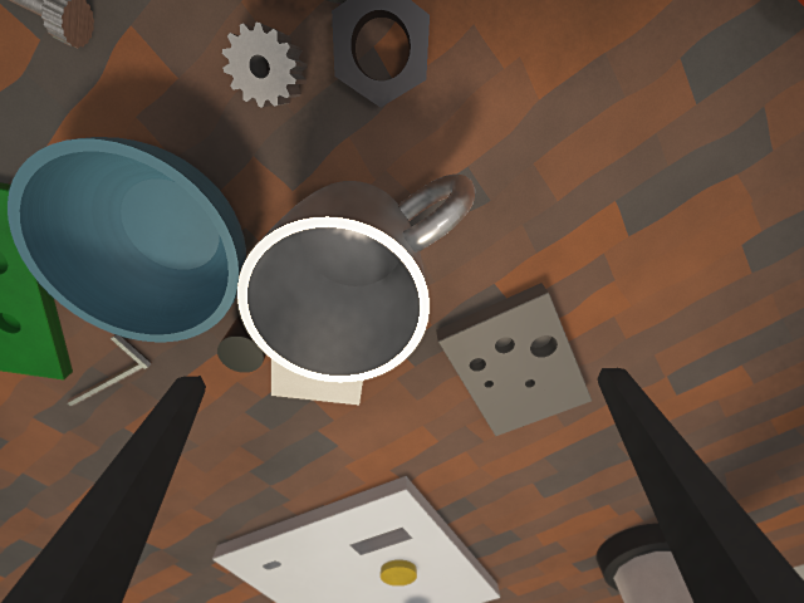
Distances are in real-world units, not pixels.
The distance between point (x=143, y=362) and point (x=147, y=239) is 9.0 centimetres.
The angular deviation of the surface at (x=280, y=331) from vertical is 1°.
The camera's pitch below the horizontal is 61°.
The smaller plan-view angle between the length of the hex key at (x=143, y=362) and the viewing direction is 63°.
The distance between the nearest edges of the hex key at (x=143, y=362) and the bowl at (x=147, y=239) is 4.7 centimetres.
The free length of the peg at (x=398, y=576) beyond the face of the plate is 0.6 centimetres.
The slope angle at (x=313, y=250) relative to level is 1°.
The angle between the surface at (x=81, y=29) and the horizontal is 90°.
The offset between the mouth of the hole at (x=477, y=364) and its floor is 0.8 centimetres.
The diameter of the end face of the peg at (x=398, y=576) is 3.5 centimetres.
